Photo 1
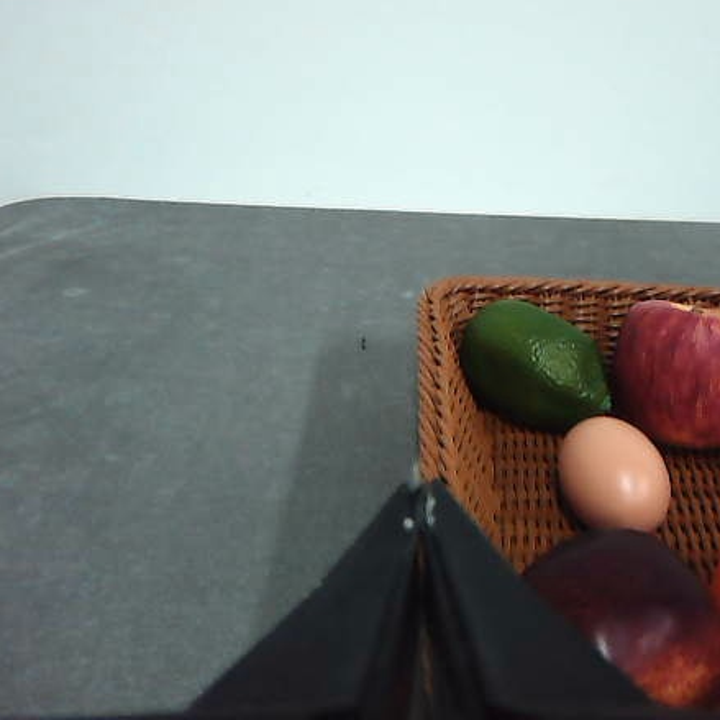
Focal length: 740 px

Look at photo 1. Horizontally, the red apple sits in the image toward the right.
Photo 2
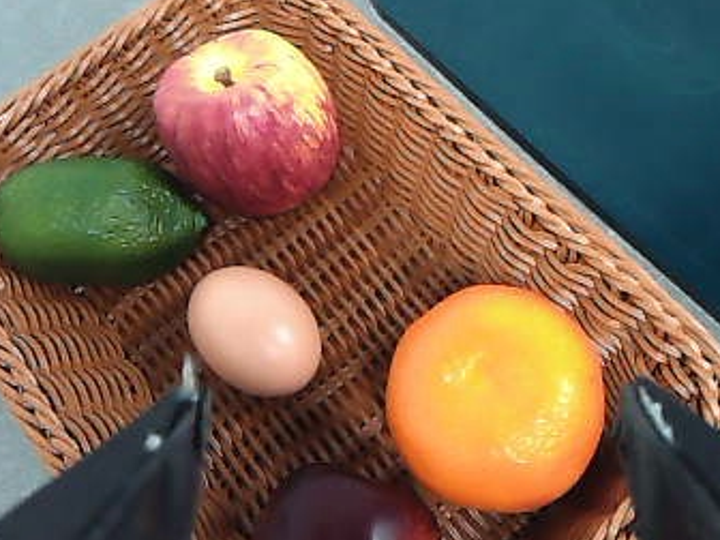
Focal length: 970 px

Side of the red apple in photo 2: left.
